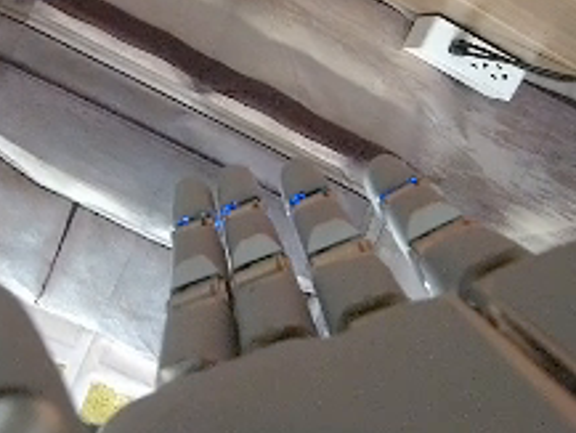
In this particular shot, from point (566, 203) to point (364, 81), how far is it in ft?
1.041

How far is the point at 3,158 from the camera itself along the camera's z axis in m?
0.705

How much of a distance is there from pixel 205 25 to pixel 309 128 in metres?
0.188

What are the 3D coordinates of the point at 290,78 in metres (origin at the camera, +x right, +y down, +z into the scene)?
(-0.003, -0.172, 0.809)

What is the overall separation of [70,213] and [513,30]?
56.6cm

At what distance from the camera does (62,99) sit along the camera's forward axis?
71.7 centimetres

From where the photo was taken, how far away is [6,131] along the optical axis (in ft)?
2.295

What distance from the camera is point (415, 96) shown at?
861mm

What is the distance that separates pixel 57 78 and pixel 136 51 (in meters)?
0.108

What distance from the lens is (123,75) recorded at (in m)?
0.739

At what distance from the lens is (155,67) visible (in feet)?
2.451

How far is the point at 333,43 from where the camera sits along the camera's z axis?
0.827 meters

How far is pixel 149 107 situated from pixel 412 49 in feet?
1.194

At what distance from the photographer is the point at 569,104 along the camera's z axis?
0.891 meters

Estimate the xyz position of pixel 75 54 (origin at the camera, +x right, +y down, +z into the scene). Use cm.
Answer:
(-27.6, -19.3, 71.8)

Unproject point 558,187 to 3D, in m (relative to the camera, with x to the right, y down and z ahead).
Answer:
(0.359, -0.038, 0.896)

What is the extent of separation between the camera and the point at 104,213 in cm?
75.1
